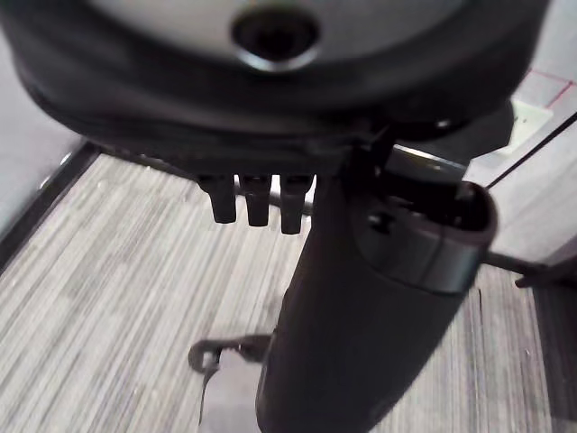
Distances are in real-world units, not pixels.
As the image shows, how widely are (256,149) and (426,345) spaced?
0.246 feet

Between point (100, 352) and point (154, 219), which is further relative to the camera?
point (154, 219)

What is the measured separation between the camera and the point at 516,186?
51.0 cm

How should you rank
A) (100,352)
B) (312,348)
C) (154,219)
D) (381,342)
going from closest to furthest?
(381,342) < (312,348) < (100,352) < (154,219)

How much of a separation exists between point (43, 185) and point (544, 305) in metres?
1.285

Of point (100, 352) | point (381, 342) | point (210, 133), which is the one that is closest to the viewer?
point (210, 133)

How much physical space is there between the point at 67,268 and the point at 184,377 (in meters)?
0.376

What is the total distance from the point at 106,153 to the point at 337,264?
3.009 ft

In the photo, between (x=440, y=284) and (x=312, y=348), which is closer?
(x=440, y=284)

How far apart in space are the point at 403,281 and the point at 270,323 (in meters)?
0.585

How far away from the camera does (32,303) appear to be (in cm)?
58.4

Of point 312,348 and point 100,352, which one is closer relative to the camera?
point 312,348

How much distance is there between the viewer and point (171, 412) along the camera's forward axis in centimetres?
51.1

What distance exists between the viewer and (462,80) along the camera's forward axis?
0.136ft

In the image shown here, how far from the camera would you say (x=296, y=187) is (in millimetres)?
117

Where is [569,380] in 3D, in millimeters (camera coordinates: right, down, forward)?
(638, 356, 602)

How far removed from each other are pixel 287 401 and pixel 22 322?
718 millimetres

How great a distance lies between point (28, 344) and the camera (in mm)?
545

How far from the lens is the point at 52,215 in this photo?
68.6 centimetres

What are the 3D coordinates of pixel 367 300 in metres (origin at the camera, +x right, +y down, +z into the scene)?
(0.021, 0.020, 0.072)

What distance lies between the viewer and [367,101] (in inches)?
1.71

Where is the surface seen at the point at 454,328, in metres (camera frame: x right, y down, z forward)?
(0.390, 0.247, 0.641)

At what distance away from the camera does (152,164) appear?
0.767 m
